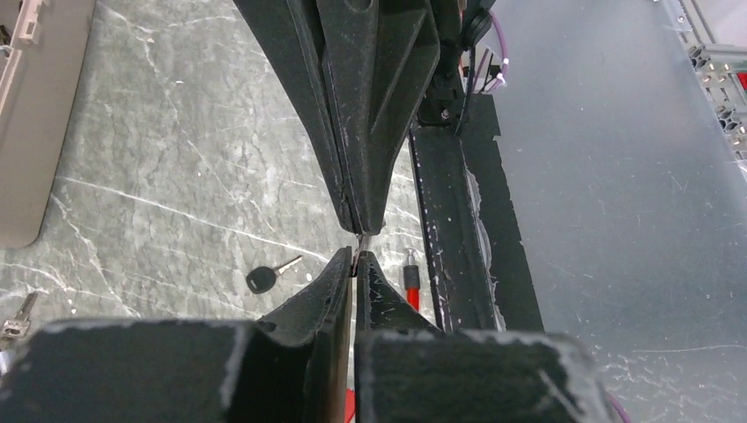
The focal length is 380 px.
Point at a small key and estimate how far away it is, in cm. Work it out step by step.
Pixel: (262, 277)
Opposite edges: (248, 286), (301, 259)
Size in the image = sqrt((301 - 248)^2 + (286 - 259)^2) = 59 px
True size ≈ 6.1 cm
Distance from the camera = focal length * true size / size in the image = 380 * 6.1 / 59 = 39.3 cm
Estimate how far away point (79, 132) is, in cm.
42.5
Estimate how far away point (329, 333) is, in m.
0.072
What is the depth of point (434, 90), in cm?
50.1
